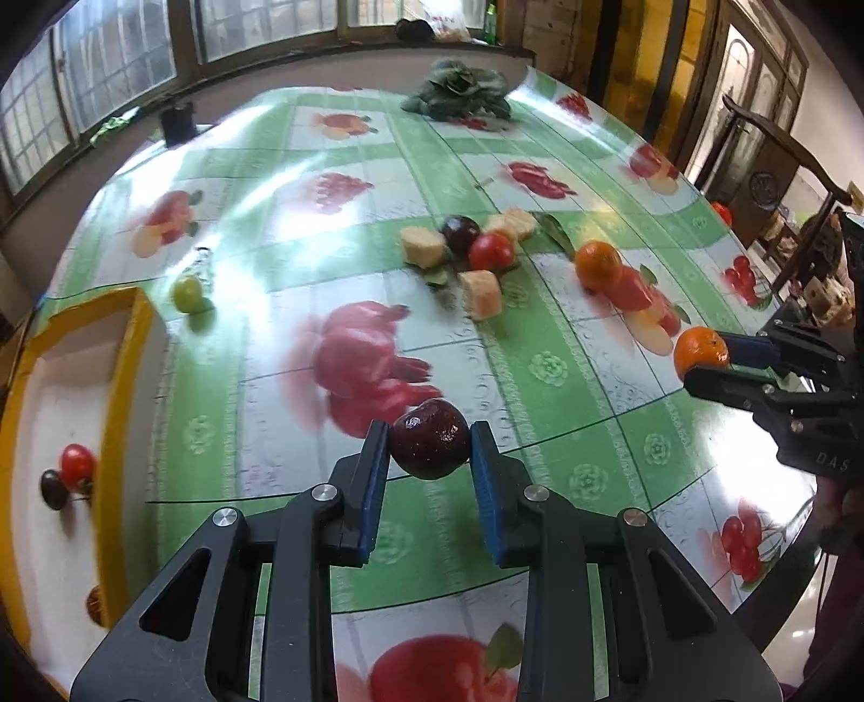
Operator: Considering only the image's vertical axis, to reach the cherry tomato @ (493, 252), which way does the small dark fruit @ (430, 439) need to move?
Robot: up
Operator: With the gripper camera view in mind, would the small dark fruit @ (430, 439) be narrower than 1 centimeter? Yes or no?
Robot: no
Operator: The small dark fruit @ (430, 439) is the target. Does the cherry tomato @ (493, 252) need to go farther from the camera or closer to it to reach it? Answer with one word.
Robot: closer
